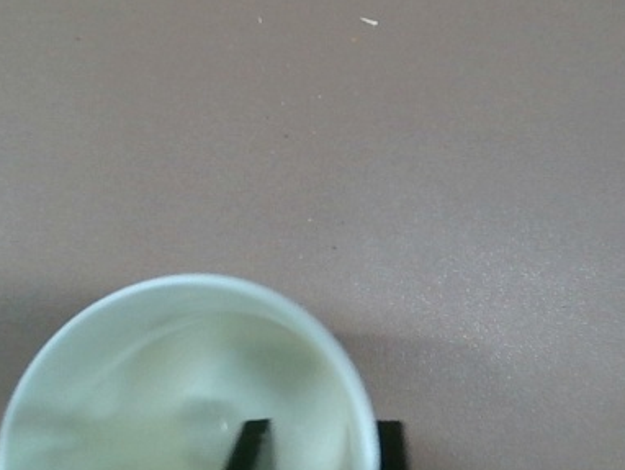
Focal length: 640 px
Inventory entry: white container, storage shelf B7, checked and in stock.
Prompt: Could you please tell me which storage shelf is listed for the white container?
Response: Shelf B7

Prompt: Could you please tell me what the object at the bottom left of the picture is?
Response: It is a white, round, open container that looks like a cup or bowl.

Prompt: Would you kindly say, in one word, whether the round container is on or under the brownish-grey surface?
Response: On

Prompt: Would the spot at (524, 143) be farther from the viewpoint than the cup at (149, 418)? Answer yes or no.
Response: yes

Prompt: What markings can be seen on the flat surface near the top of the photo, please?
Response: Small scattered specks

